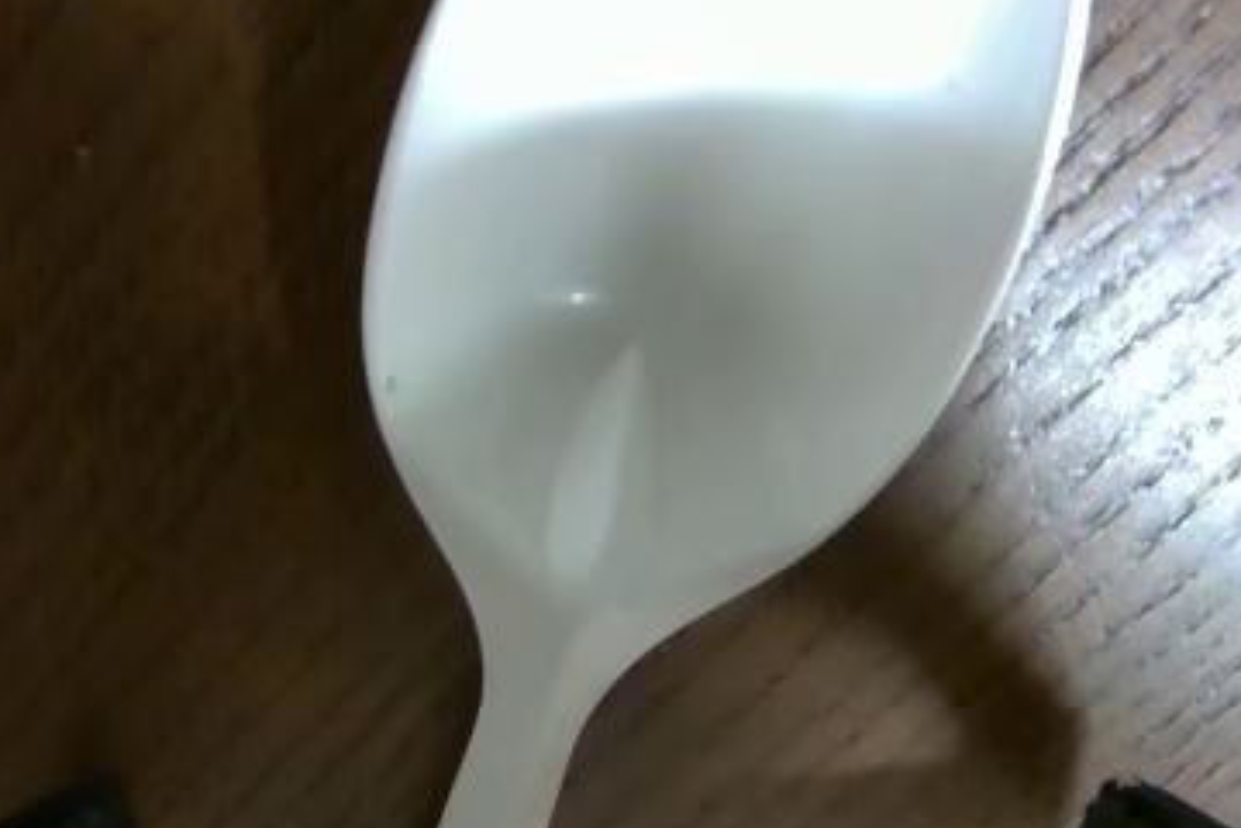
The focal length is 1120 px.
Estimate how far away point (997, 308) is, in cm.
8.0
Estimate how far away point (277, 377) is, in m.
0.08
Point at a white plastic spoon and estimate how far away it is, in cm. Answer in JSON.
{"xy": [739, 101], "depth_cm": 7.0}
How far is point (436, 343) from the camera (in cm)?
7.6
